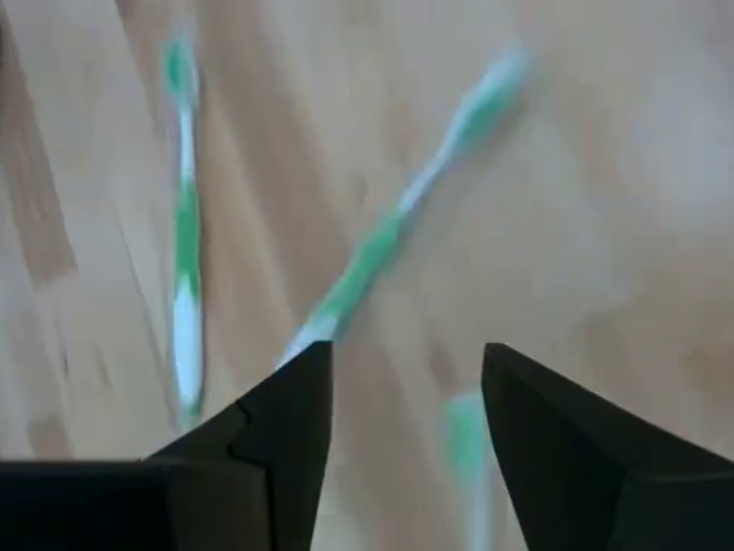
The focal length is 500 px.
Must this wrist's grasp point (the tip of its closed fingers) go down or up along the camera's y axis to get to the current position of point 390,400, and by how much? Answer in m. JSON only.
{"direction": "down", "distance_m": 0.032}

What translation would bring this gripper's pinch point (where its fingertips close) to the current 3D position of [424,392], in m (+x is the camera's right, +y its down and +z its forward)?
(0.014, 0.028, 0.088)

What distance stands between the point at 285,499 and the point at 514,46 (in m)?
0.17

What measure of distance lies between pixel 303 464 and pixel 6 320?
0.33 metres

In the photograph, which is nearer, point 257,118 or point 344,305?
point 344,305

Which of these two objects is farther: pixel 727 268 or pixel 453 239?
pixel 453 239

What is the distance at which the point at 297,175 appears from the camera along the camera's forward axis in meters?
0.22

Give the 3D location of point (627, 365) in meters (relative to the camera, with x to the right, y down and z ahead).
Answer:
(0.088, 0.030, 0.167)

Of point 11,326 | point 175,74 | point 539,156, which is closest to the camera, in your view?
point 539,156

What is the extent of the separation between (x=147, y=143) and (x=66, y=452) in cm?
19.2

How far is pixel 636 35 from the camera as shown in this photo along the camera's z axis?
0.541 ft

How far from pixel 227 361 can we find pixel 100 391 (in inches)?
3.82

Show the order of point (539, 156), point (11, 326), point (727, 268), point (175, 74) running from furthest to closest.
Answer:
1. point (11, 326)
2. point (175, 74)
3. point (539, 156)
4. point (727, 268)

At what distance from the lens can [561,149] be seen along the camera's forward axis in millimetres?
175

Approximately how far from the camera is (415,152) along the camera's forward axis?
199mm

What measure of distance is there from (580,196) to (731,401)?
8.0 cm

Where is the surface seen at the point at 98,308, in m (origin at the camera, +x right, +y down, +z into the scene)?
(-0.154, 0.019, 0.281)

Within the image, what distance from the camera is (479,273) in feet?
0.62

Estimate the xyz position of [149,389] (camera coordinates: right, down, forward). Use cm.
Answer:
(-11.7, 6.1, 26.4)

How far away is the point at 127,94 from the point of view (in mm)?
270

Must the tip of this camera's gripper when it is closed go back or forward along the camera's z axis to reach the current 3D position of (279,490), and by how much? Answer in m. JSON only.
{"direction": "back", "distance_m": 0.046}

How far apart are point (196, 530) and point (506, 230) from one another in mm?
162

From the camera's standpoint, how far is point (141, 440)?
0.27m

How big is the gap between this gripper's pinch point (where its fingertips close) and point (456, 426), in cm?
9.5

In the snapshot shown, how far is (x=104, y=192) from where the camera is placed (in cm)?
27.8

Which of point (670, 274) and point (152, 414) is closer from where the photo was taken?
point (670, 274)

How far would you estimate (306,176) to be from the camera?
0.722ft
